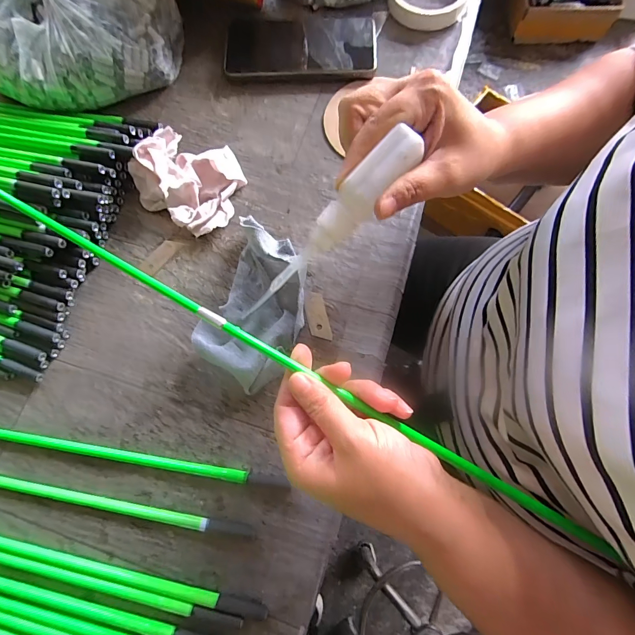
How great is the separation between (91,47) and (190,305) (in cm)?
30.3

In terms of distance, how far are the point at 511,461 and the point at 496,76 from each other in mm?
1487

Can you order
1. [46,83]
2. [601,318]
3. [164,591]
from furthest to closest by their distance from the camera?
1. [46,83]
2. [164,591]
3. [601,318]

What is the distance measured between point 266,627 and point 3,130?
497 millimetres

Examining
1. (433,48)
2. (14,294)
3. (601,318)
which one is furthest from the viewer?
(433,48)

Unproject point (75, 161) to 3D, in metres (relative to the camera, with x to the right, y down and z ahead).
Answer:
(-0.219, -0.142, 0.312)

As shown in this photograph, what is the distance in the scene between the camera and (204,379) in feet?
0.975

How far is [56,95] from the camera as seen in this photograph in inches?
13.45

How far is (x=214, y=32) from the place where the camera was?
41.7 centimetres

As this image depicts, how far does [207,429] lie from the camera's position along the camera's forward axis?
28.9 centimetres

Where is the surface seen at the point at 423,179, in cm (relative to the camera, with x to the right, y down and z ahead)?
(6.4, -8.3, 20.8)

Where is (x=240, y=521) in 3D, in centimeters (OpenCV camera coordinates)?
(-6.0, 16.0, 26.9)

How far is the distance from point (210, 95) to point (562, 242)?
14.59 inches

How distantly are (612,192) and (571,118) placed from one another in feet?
0.360

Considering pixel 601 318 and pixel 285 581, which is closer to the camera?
pixel 601 318

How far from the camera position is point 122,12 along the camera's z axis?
0.327 meters

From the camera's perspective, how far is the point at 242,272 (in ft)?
1.041

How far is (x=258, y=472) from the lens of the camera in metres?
0.277

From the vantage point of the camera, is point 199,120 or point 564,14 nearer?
point 199,120

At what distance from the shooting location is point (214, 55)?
38.5 cm

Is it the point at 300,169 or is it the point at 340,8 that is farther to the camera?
the point at 340,8

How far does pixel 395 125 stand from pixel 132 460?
310mm

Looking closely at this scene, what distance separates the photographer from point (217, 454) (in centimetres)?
28.5
